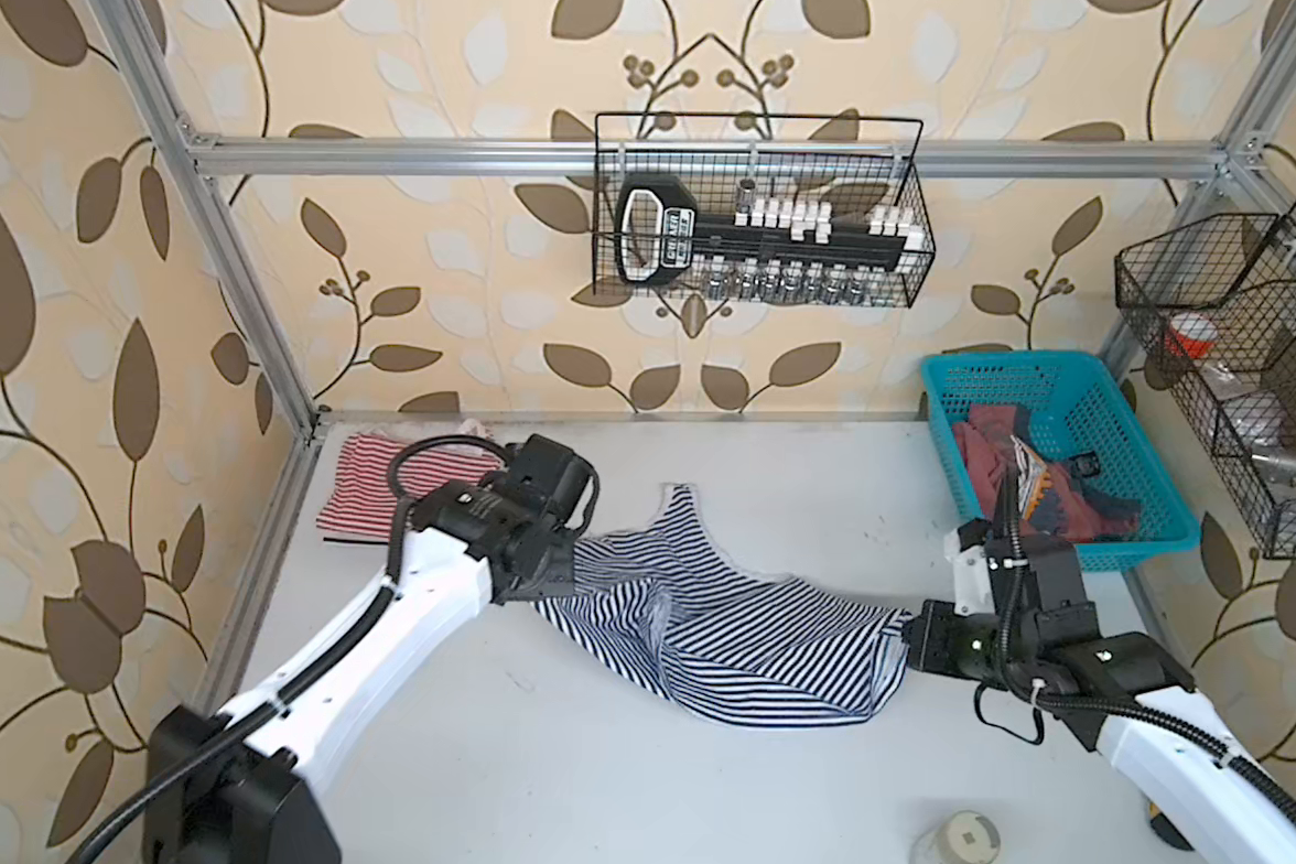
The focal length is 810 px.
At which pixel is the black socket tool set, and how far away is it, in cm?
(768, 249), 84.8 cm
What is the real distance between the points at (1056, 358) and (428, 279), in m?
0.900
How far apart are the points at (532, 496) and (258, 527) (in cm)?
70.3
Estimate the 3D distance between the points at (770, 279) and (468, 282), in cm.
42.1
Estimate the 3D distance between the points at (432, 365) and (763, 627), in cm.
61.6
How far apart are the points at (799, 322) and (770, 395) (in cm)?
13.4
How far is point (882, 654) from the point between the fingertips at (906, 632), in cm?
3.5
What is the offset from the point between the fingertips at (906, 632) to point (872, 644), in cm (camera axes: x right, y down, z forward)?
-3.0, 1.6, 1.8
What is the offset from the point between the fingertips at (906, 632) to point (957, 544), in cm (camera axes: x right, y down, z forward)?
2.7, -9.3, -6.5
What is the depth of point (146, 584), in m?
0.896
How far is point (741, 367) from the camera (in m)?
1.201
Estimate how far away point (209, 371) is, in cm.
103.8
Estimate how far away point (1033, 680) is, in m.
0.594
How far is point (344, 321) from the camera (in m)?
1.130
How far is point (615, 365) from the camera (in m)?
1.191
